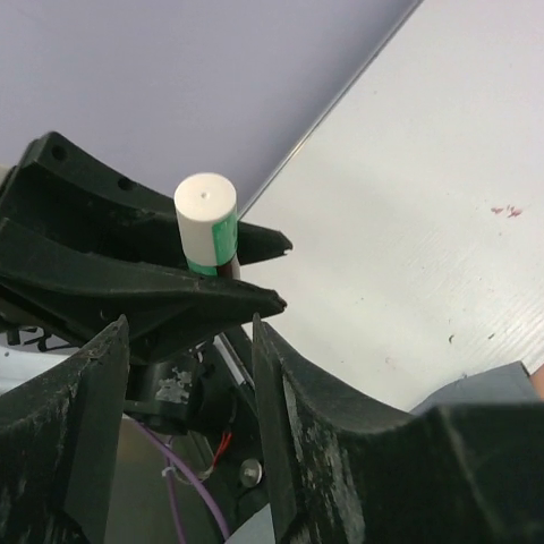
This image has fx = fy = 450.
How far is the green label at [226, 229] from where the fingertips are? 4.2 cm.
